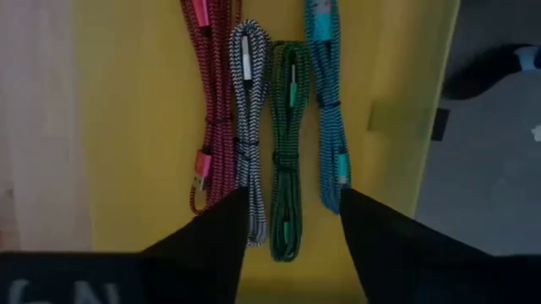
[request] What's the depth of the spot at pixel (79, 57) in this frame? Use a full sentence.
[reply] Along the camera's viewing axis, the spot at pixel (79, 57) is 18.9 centimeters out.
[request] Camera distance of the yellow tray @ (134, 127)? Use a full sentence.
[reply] The yellow tray @ (134, 127) appears at a camera distance of 20.1 centimeters.
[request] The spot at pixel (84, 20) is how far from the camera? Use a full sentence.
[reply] The spot at pixel (84, 20) appears at a camera distance of 18.4 centimeters.
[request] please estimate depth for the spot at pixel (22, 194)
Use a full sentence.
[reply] The spot at pixel (22, 194) is at a depth of 20.8 centimeters.
